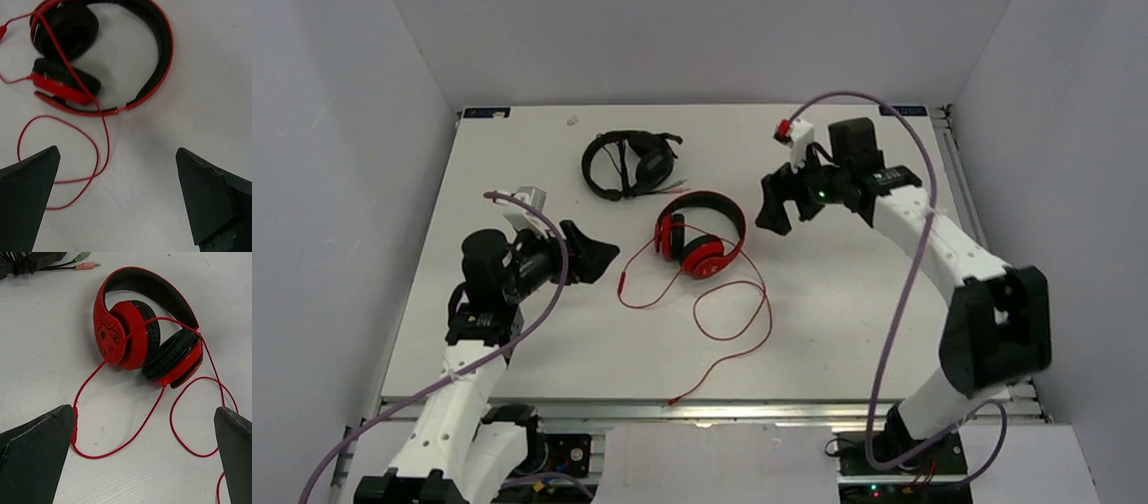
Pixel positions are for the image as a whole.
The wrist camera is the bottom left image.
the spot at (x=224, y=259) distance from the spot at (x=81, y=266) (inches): 15.4
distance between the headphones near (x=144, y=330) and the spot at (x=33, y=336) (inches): 5.4
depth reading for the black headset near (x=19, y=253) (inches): 12.4
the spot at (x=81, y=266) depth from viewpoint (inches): 15.5
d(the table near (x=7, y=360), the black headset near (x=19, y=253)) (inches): 5.0
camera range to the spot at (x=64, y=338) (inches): 13.7
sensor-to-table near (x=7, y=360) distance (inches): 12.1
